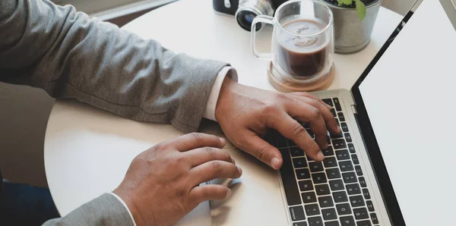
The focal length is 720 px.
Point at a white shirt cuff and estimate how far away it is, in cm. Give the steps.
Pixel: (217, 91)
Endpoints: (205, 117), (229, 67)
Size in pixels = √((229 − 205)² + (117 − 67)²) = 55 px
True size ≈ 9.3 cm
Depth = focal length × true size ÷ size in pixels = 720 × 9.3 ÷ 55 = 121.7 cm
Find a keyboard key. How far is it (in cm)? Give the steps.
Pixel: (289, 180)
Endpoints: (283, 150), (294, 204)
Size in pixels = √((294 − 283)² + (204 − 150)²) = 55 px
True size ≈ 8.6 cm
Depth = focal length × true size ÷ size in pixels = 720 × 8.6 ÷ 55 = 112.6 cm
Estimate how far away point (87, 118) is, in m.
1.22
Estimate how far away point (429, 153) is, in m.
1.03
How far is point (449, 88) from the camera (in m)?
1.00
